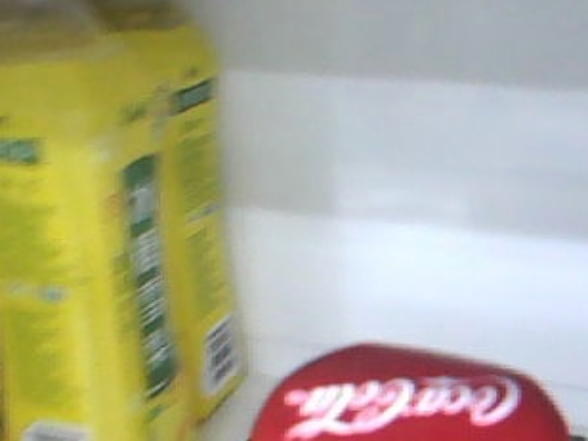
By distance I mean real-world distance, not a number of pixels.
The distance from pixel <493, 432> to pixel <455, 199> is 33.6 cm.
Of pixel <493, 432> and pixel <79, 102>, the more distant from the viewpoint is pixel <79, 102>.
The picture puts pixel <249, 96> at a depth of 42.8 cm.
Along the camera's viewing axis, pixel <100, 304> is 33.2 cm out.
Along the camera's viewing axis, pixel <455, 199> is 40.7 cm out.
As the crow flies, pixel <552, 10> to pixel <100, 304> is 20.4 cm.
